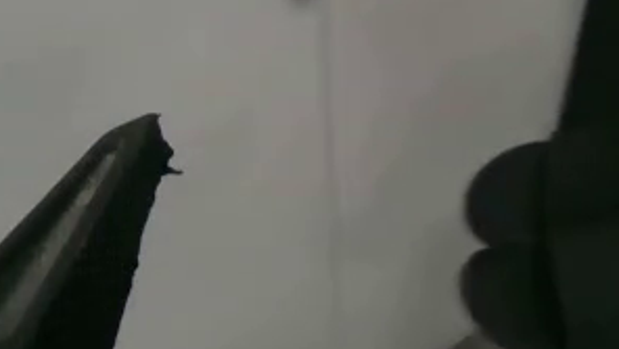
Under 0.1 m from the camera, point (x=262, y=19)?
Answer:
No.
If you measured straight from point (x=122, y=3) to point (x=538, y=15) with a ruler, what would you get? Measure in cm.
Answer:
25.5 cm.
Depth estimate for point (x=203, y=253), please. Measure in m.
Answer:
0.287 m.
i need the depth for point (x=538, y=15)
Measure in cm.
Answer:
38.2 cm.
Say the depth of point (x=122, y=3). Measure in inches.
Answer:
8.5 in.
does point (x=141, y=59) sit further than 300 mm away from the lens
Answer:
No.
